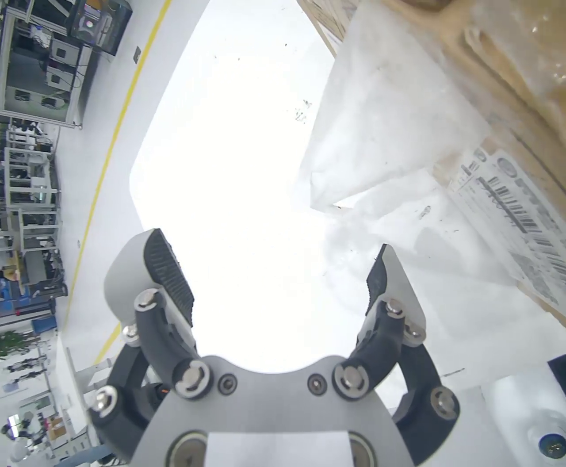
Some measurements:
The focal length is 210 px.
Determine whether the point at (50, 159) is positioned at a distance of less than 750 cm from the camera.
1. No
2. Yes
2

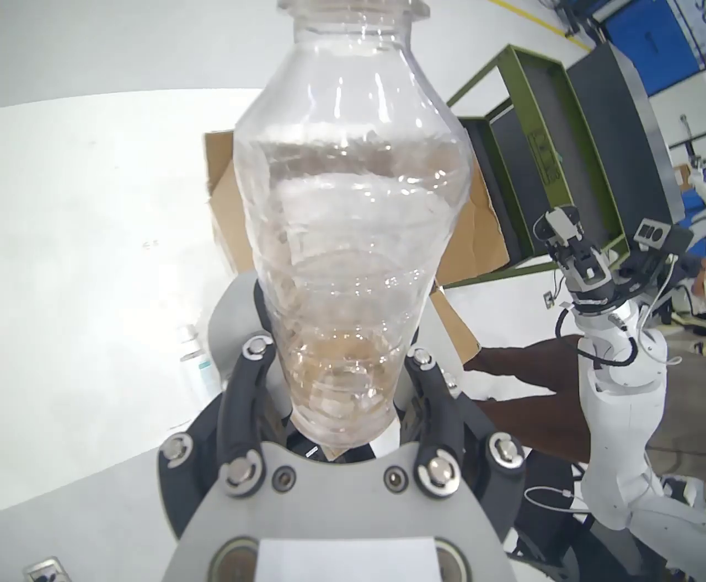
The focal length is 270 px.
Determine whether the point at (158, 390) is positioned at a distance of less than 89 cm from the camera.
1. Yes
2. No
1

